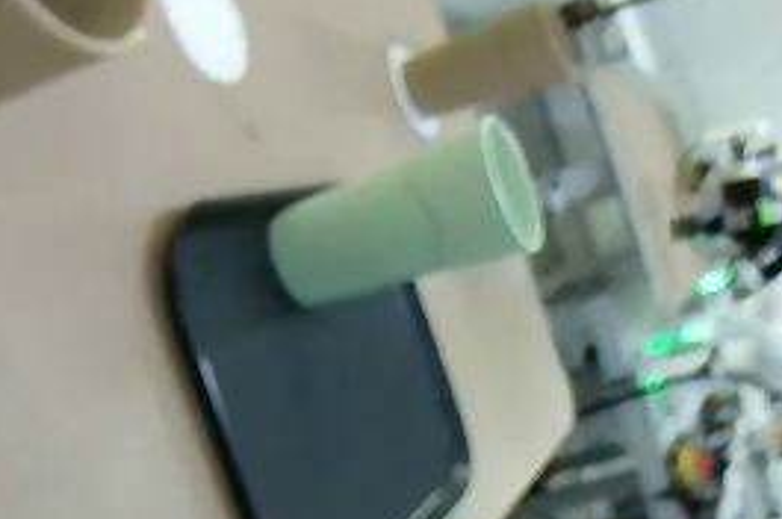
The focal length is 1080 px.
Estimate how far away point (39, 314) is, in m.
0.48
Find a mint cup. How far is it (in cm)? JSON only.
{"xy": [455, 204], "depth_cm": 62.7}
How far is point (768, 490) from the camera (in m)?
2.77
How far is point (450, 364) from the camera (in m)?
0.93
